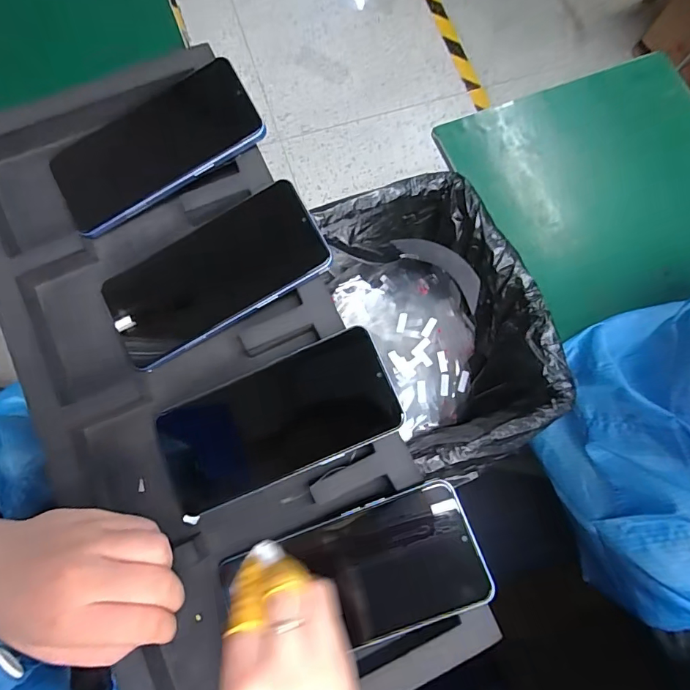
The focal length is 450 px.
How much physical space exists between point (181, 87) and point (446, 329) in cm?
46.5

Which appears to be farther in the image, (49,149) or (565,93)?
(565,93)

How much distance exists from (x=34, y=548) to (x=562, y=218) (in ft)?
2.232

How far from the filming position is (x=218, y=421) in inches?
13.10

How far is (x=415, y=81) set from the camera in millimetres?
1260

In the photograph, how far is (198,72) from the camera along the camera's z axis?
0.346 m

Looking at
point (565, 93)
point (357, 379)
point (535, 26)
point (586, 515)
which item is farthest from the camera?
point (535, 26)

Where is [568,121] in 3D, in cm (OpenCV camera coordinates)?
(32.7, -32.7, 65.5)

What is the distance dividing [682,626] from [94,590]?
54.4cm

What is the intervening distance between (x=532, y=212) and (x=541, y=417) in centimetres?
30.6

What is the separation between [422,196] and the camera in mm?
530

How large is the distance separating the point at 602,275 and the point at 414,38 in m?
1.038

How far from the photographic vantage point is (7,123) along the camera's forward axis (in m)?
0.342

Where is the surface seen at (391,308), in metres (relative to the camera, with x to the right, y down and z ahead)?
(0.073, -0.057, 0.702)

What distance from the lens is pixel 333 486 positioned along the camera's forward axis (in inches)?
11.75

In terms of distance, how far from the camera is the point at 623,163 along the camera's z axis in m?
0.666

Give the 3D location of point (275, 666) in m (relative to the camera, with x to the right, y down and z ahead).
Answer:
(-0.033, 0.152, 0.211)

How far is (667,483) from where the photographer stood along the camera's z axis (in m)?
0.435

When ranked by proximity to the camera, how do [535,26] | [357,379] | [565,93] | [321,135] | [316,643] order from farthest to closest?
[535,26] → [321,135] → [565,93] → [357,379] → [316,643]

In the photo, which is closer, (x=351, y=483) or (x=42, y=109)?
(x=351, y=483)

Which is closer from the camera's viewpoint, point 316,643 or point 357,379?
point 316,643

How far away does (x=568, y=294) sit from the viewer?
626 mm

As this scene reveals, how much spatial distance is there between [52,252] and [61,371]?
8.8 cm
